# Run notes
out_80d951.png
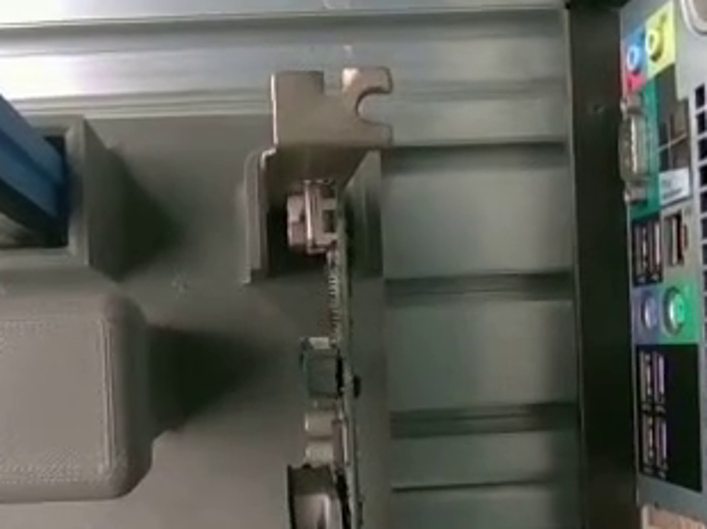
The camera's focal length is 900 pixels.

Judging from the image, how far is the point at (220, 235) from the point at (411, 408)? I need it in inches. ~3.0 inches
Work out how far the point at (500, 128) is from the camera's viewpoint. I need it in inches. ~11.1 inches
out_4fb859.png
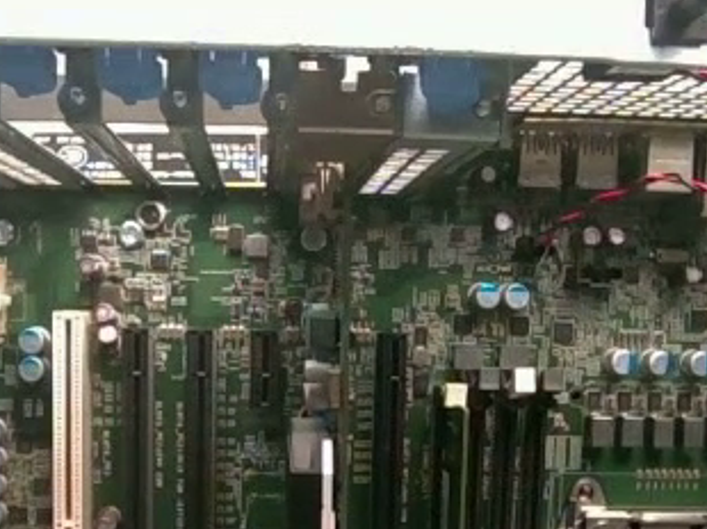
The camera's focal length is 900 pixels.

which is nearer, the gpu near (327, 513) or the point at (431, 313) the gpu near (327, 513)
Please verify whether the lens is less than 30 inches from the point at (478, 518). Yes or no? yes
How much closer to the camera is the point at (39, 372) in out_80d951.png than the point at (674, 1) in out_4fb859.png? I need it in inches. 1.2 inches
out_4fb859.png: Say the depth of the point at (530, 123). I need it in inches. ~10.8 inches
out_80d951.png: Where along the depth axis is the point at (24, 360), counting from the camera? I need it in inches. ~4.7 inches
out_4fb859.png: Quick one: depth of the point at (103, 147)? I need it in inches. ~8.3 inches
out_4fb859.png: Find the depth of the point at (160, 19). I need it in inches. ~5.6 inches
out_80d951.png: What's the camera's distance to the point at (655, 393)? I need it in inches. ~9.6 inches
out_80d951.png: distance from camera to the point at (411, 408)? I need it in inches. ~10.6 inches
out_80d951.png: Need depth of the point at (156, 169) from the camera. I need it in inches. ~10.4 inches
